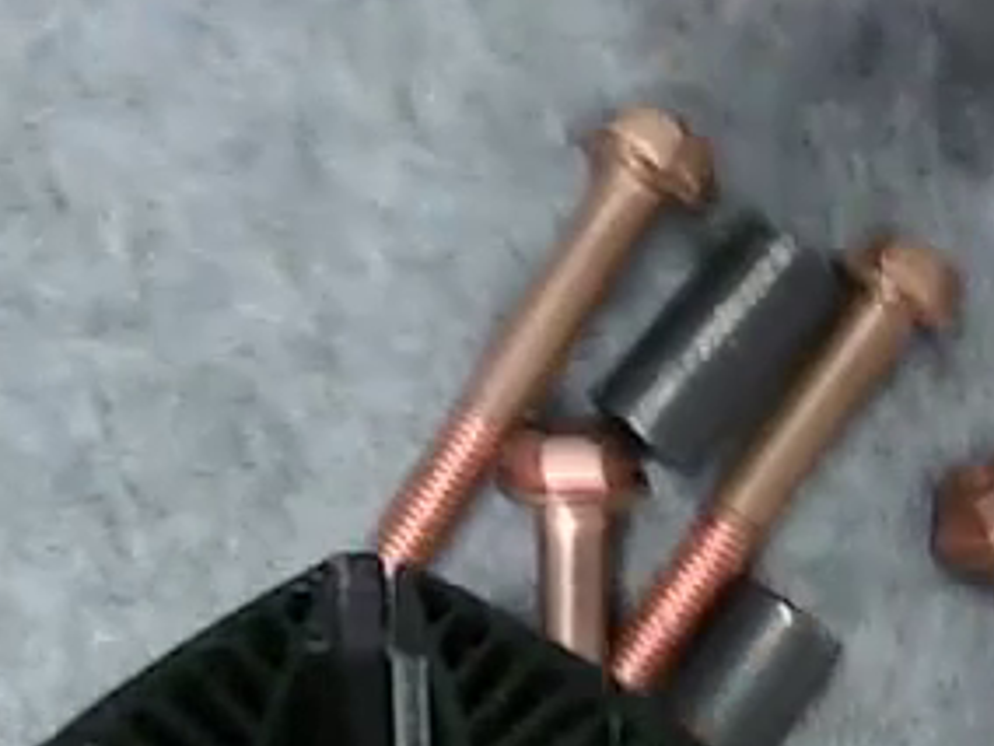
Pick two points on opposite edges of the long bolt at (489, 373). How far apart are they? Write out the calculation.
Actual size ≈ 6.8 cm
Endpoints: (378, 521), (680, 122)
Apparent size = √((680 − 378)² + (521 − 122)²) = 500 px
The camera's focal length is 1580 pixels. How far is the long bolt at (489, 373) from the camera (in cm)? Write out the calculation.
Depth = focal length × actual size / apparent size = 1580 × 6.8 / 500 = 21.5 cm
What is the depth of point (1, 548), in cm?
21.3
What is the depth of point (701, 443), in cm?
20.9
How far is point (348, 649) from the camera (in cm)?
12.0
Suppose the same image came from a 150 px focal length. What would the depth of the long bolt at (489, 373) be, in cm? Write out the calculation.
Depth = focal length × actual size / apparent size = 150 × 6.8 / 500 = 2.0 cm
